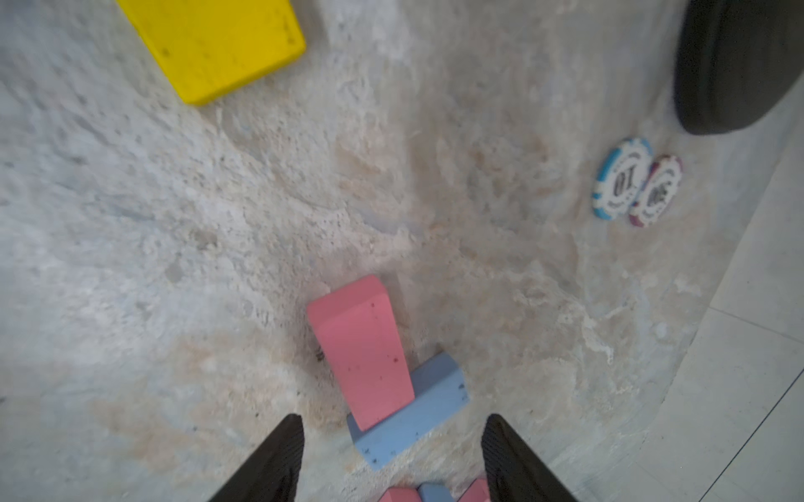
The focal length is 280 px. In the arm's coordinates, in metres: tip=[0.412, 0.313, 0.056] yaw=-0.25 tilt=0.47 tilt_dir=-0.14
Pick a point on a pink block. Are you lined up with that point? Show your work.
Pink block: pixel (361, 347)
Spot straight below the gripper: (368, 380)
Gap right in the picture ≈ -0.002 m
Gap up in the picture ≈ 0.016 m
Picture right, in the arm's axes = (cos(yaw), sin(yaw)) = (cos(-0.25), sin(-0.25)) = (0.969, -0.247)
Picture up, in the arm's axes = (-sin(yaw), cos(yaw)) = (0.247, 0.969)
Move = gap right × picture right + gap up × picture up = -0.002 × (0.969, -0.247) + 0.016 × (0.247, 0.969) = (0.002, 0.016) m
Goal = tip + move = (0.412, 0.313) + (0.002, 0.016) = (0.414, 0.329) m
Distance to move = √(0.002² + 0.016²) = 0.016 m
Lined up (within 0.02 m)? 0.016 < 0.02, so yes
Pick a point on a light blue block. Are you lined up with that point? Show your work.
Light blue block: pixel (417, 413)
Spot straight below the gripper: (368, 380)
Gap right in the picture ≈ 0.024 m
Gap up in the picture ≈ -0.030 m
Picture right, in the arm's axes = (cos(yaw), sin(yaw)) = (cos(-0.25), sin(-0.25)) = (0.969, -0.247)
Picture up, in the arm's axes = (-sin(yaw), cos(yaw)) = (0.247, 0.969)
Move = gap right × picture right + gap up × picture up = 0.024 × (0.969, -0.247) + (-0.030) × (0.247, 0.969) = (0.016, -0.035) m
Goal = tip + move = (0.412, 0.313) + (0.016, -0.035) = (0.428, 0.278) m
Distance to move = √(0.016² + (-0.035)²) = 0.038 m
Lined up (within 0.02 m)? 0.038 ≥ 0.02, so no
